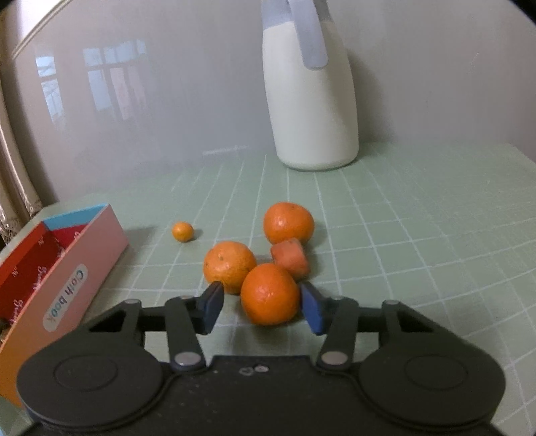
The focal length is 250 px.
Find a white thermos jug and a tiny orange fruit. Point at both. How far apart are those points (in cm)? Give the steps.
White thermos jug: at (310, 101), depth ≈ 28.1 cm
Tiny orange fruit: at (183, 231), depth ≈ 25.0 cm
Offset across the image ≈ 21.7 cm
Depth offset = 28.1 - 25.0 = 3.1 cm
Distance = √(offset across the image² + depth offset²) = √(21.7² + 3.1²) = 21.9 cm
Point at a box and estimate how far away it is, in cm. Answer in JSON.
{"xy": [67, 288], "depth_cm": 16.9}
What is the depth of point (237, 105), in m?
0.42
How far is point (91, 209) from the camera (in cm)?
24.9
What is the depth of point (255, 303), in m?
0.14
